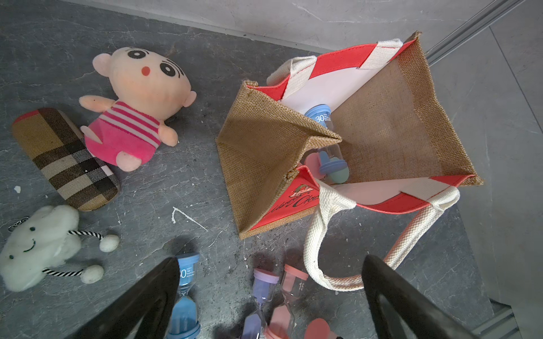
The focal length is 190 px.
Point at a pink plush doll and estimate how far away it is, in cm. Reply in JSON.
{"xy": [138, 109], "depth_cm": 28.1}
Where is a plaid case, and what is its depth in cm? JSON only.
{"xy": [64, 158], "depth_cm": 26.3}
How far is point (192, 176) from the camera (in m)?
0.345
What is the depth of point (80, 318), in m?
0.254
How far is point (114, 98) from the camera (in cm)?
33.8
